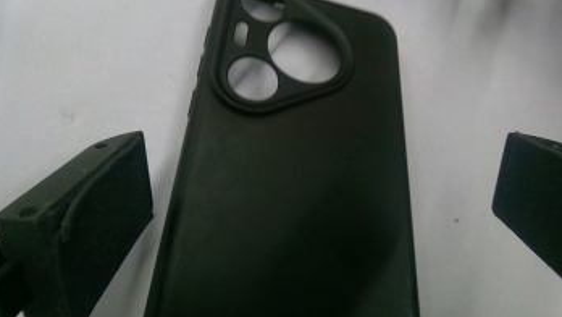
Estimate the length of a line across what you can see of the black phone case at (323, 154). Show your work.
Physical size ≈ 7.6 cm
Edge pixels: (181, 154), (404, 154)
Size in pixels = 404 - 181 = 223 px
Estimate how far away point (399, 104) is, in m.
0.134
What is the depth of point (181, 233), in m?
0.095
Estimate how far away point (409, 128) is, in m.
0.142
